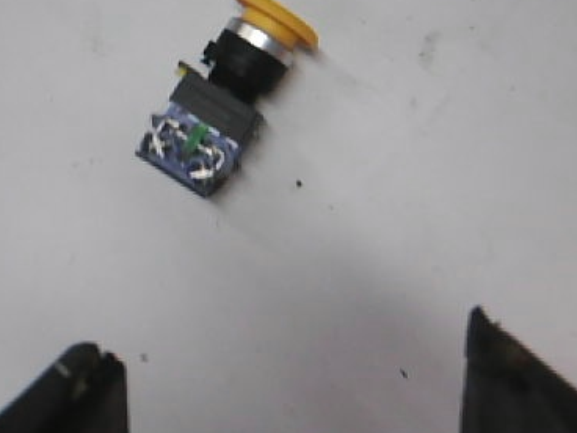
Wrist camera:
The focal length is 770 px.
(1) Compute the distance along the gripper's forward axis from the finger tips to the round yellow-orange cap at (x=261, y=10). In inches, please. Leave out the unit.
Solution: 7.3
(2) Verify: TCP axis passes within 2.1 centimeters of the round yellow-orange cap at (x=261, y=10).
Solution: No.
